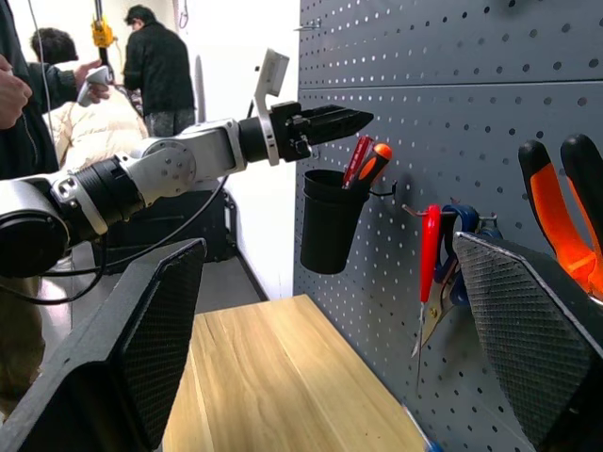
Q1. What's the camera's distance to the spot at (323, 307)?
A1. 0.692 m

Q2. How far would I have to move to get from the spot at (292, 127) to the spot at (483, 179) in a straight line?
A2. 0.185 m

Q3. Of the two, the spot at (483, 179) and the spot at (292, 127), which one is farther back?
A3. The spot at (292, 127)

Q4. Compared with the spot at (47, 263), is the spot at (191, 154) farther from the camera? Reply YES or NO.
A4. YES

